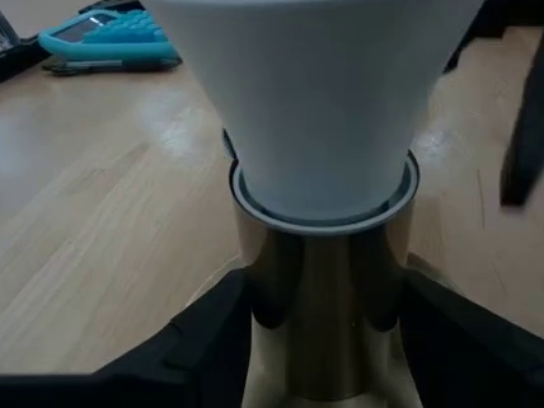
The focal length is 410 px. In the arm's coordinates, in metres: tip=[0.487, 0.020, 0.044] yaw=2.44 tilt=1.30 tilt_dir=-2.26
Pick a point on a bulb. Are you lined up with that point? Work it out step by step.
Bulb: at (315, 101)
Where the gripper would land if lowered straight down: (327, 382)
Offset right in the image ≈ -0.003 m
Offset up in the image ≈ -0.023 m (as if seen from straight overhead; perspective puts the point's pixel above the landing spot)
Image right, in the arm's axes = (cos(yaw), sin(yaw)) = (cos(2.44), sin(2.44)) = (-0.764, 0.645)
Image up, in the arm's axes = (-sin(yaw), cos(yaw)) = (-0.645, -0.764)
Move = offset right × image right + offset up × image up = -0.003 × (-0.764, 0.645) + (-0.023) × (-0.645, -0.764) = (0.017, 0.016) m
New position = tip + move = (0.487, 0.020) + (0.017, 0.016) = (0.504, 0.036) m
Length of the move = √(0.017² + 0.016²) = 0.023 m
Lined up (within 0.02 m)? 0.023 ≥ 0.02, so no
